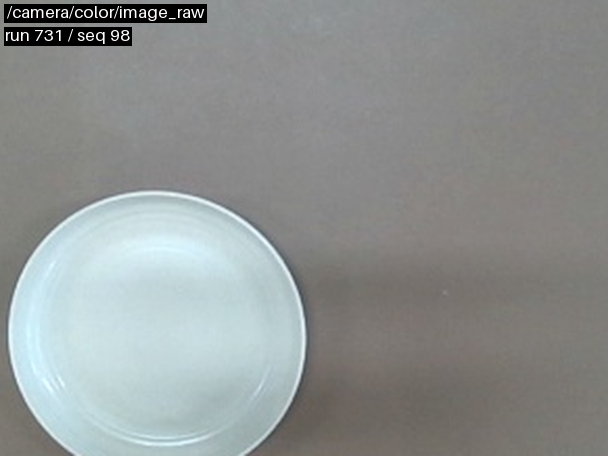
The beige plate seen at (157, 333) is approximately 198 mm in width.
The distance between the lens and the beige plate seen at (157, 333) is 559 mm.
